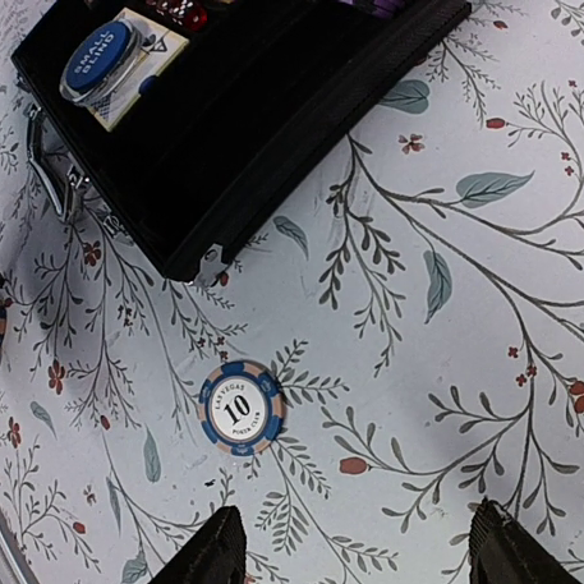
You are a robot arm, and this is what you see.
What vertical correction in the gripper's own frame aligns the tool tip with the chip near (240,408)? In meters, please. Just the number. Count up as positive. -0.025
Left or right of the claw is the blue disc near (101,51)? left
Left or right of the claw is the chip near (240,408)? left
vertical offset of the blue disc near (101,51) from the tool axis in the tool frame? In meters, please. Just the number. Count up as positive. 0.136
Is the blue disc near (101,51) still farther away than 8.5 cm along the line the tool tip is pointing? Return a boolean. True
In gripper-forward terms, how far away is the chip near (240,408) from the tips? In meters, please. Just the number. 0.076
